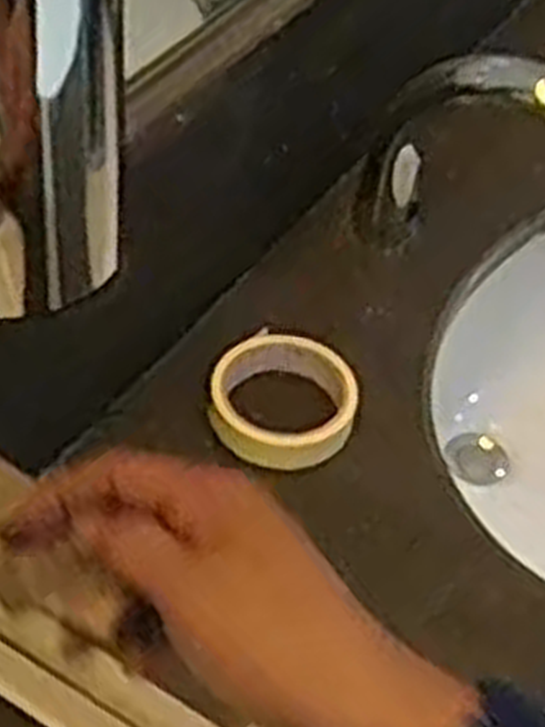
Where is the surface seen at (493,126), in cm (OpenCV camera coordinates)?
(15.4, -16.4, 87.8)

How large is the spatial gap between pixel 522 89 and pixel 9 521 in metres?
0.537

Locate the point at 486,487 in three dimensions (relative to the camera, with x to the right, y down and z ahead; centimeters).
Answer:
(18.2, 10.5, 106.1)

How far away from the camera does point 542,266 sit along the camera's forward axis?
118.0cm

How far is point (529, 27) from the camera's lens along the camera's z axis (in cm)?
167.5

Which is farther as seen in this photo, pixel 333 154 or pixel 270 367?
pixel 333 154

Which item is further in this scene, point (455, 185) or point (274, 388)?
point (455, 185)

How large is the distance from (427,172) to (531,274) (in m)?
0.313

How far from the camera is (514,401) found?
1081 mm

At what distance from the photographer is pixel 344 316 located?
0.969m

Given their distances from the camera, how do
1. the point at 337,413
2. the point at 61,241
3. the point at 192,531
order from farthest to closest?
the point at 337,413
the point at 61,241
the point at 192,531

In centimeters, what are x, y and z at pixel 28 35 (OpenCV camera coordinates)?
(-8.4, -11.3, 43.7)

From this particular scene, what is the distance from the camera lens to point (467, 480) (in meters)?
1.066

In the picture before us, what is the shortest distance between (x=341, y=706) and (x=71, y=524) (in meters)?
0.117

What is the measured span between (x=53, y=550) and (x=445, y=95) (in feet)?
1.776

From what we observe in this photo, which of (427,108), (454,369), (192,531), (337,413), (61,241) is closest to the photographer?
(192,531)

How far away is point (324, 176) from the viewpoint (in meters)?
0.924

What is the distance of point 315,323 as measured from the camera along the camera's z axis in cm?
96.6

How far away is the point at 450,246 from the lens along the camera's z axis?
941mm

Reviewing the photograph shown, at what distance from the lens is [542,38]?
1658 millimetres

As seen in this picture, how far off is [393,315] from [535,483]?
8.17 inches

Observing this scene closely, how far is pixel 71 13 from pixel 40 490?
0.545 feet
